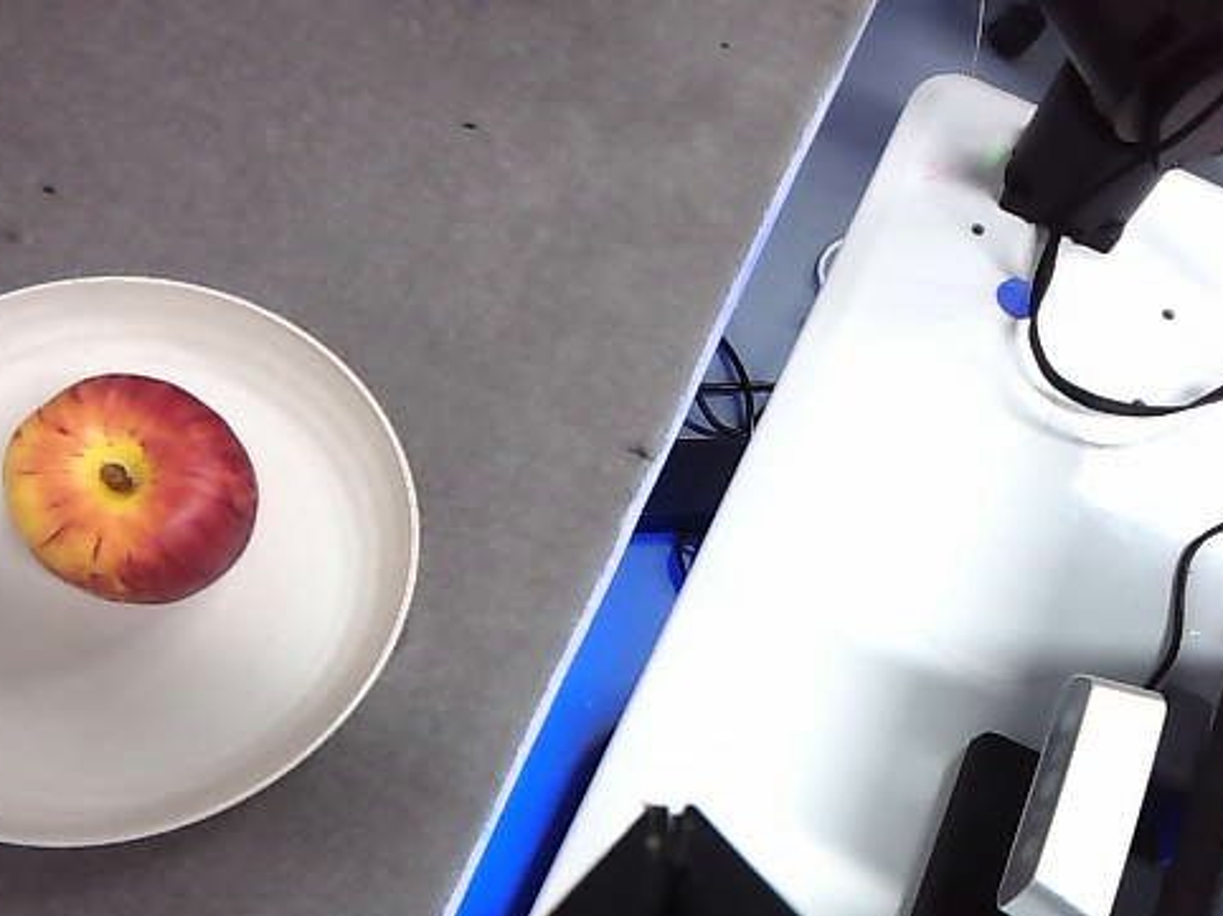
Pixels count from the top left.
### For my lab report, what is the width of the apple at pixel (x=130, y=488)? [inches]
2.8in

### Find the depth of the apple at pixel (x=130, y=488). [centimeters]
35.7cm

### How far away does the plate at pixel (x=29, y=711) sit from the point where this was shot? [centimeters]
37.7cm

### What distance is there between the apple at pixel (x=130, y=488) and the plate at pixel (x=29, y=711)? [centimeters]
8.4cm

